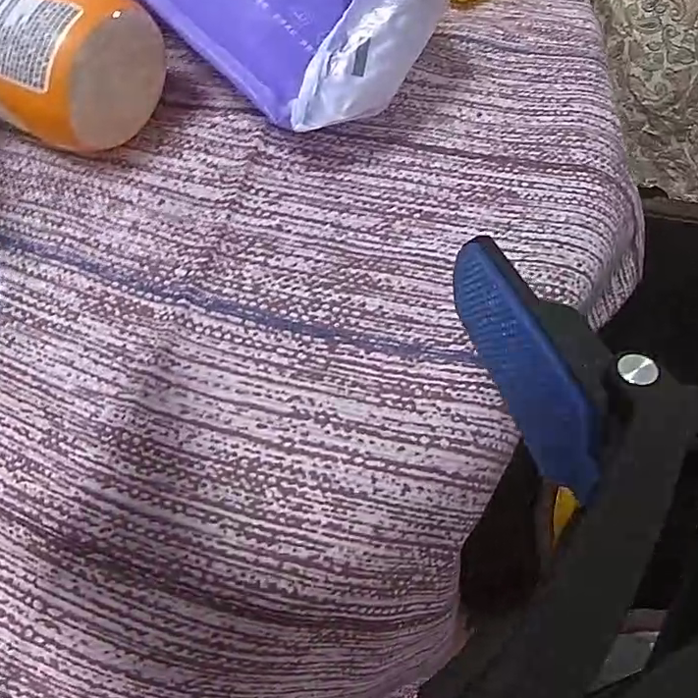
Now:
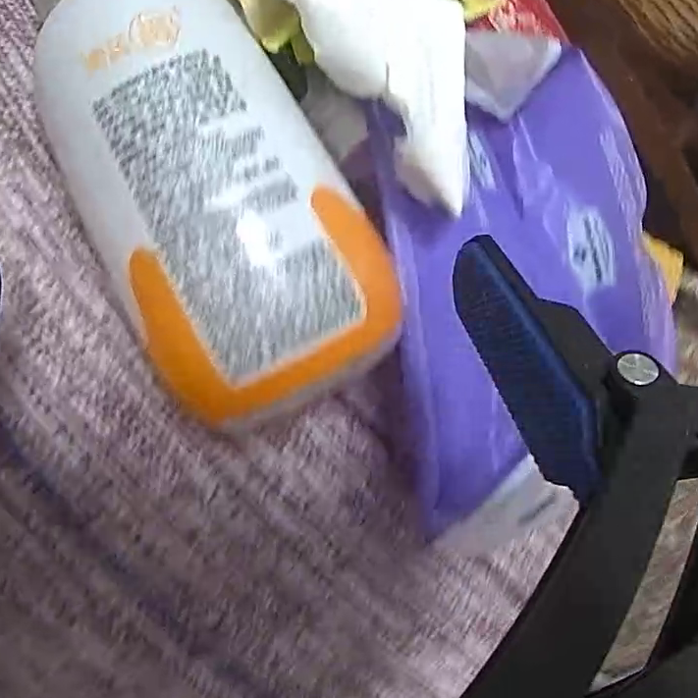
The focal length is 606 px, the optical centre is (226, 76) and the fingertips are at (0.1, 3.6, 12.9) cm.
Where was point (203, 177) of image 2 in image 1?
out of view
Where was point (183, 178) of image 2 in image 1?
out of view
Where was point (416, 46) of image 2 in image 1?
out of view
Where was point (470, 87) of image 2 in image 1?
out of view
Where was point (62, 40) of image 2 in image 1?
out of view
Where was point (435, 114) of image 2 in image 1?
out of view
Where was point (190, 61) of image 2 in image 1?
out of view
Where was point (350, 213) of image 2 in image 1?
out of view
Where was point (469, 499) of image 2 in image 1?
[301, 81]
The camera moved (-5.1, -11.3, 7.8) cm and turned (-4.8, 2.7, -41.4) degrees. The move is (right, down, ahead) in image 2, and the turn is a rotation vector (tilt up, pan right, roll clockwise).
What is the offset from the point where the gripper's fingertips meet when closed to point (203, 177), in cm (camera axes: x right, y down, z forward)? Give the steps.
Match in image 1: out of view, so can't triangulate
Depth ≈ 12.1 cm
Right of the camera = (x − centre x) × depth ÷ focal length = (203 − 226) × 12.1 ÷ 606 = -0.5 cm
Down from the camera = (y − centre y) × depth ÷ focal length = (177 − 76) × 12.1 ÷ 606 = 2.0 cm
Offset = (right, down, depth) − fingertips = (-0.5, 2.0, 12.1) − (0.1, 3.6, 12.9) = (-0.6, -1.6, -0.8) cm
Between the fingers? maybe
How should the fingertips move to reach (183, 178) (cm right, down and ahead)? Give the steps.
Match in image 1: out of view, so can't triangulate
Depth ≈ 12.2 cm
Right of the camera = (x − centre x) × depth ÷ focal length = (183 − 226) × 12.2 ÷ 606 = -0.9 cm
Down from the camera = (y − centre y) × depth ÷ focal length = (178 − 76) × 12.2 ÷ 606 = 2.1 cm
Offset = (right, down, depth) − fingertips = (-0.9, 2.1, 12.2) − (0.1, 3.6, 12.9) = (-1.0, -1.5, -0.7) cm
Between the fingers? maybe
